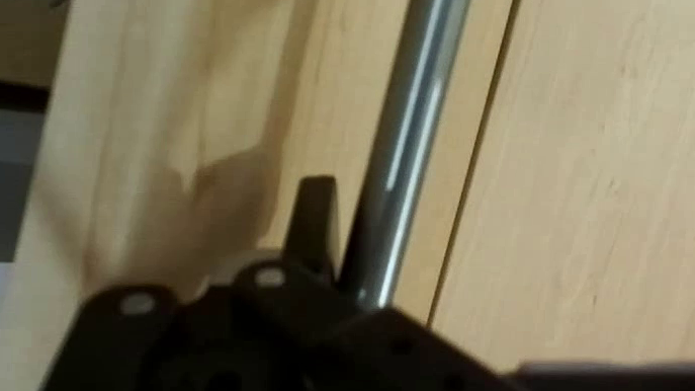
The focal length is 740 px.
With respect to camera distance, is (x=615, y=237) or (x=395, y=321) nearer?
(x=395, y=321)

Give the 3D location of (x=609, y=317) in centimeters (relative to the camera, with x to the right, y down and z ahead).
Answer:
(21.8, 10.1, 61.2)

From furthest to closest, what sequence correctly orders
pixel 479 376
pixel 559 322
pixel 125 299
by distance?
pixel 559 322 → pixel 125 299 → pixel 479 376

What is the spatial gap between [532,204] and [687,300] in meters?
0.27

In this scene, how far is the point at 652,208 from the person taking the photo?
0.60 m

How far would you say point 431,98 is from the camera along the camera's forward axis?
0.14 meters

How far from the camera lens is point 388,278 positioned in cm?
14.3

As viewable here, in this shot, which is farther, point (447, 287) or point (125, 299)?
point (447, 287)

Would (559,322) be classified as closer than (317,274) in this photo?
No

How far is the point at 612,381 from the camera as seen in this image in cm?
9.5

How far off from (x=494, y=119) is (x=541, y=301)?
161 mm

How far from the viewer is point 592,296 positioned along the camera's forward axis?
0.59 m

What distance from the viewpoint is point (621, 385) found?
0.309ft

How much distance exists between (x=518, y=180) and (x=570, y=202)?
63 millimetres

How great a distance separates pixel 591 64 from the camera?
19.99 inches

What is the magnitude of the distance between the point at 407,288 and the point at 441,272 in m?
0.03

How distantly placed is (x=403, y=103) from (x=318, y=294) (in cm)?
4.2

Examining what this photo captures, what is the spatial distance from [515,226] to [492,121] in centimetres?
8.5

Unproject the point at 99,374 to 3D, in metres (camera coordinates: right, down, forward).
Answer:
(-0.030, 0.022, 0.097)

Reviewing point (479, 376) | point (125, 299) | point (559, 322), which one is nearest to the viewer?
point (479, 376)

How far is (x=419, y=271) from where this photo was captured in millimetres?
470

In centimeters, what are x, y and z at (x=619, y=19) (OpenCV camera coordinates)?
(19.6, -12.6, 51.2)

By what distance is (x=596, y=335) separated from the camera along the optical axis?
610mm
